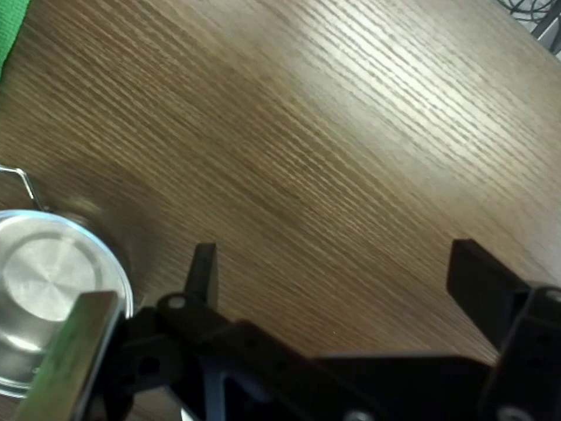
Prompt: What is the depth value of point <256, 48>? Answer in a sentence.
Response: Looking through the camera, point <256, 48> is about 217 millimeters away.

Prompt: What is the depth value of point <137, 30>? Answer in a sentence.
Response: Looking through the camera, point <137, 30> is about 208 millimeters away.

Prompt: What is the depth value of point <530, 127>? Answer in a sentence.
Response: Looking through the camera, point <530, 127> is about 248 millimeters away.

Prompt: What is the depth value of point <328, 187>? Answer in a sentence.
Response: Looking through the camera, point <328, 187> is about 239 millimeters away.

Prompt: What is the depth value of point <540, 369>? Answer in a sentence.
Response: Looking through the camera, point <540, 369> is about 84 millimeters away.

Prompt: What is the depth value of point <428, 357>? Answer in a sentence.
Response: Looking through the camera, point <428, 357> is about 97 millimeters away.

